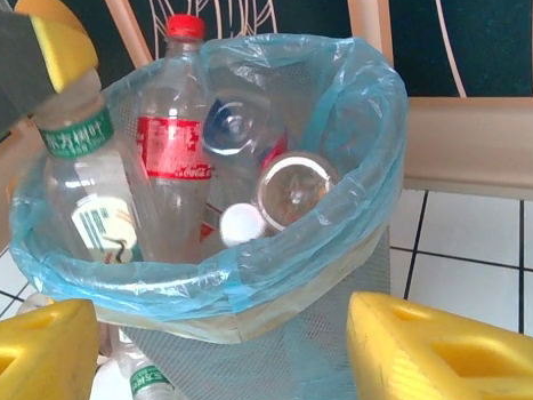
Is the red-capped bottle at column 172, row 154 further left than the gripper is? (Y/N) Y
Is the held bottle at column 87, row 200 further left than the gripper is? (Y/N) Y
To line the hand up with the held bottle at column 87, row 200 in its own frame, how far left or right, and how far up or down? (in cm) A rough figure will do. Move 8 centimetres left and 8 centimetres down.
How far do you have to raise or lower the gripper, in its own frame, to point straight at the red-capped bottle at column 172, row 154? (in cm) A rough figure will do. The gripper should go 8 centimetres down.
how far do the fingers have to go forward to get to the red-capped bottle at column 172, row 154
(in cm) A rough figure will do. It's 23 centimetres.
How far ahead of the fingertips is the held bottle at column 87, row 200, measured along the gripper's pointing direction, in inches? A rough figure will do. That'd be 7 inches.
